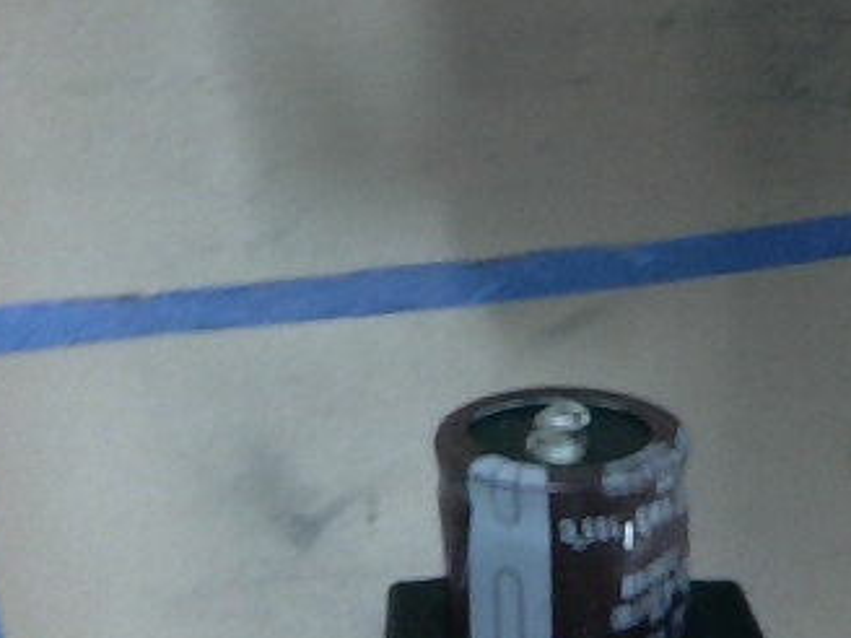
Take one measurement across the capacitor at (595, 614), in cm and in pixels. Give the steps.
True size ≈ 2.8 cm
Edge pixels: (453, 617), (686, 613)
Apparent size = sqrt((686 - 453)^2 + (617 - 613)^2) = 233 px
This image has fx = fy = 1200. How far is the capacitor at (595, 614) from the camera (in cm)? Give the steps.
Depth = focal length * true size / apparent size = 1200 * 2.8 / 233 = 14.4 cm
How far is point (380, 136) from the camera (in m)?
0.265
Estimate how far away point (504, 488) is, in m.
0.137
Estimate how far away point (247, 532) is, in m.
0.284
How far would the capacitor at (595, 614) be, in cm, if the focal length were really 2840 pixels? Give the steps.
Depth = focal length * true size / apparent size = 2840 * 2.8 / 233 = 34.1 cm
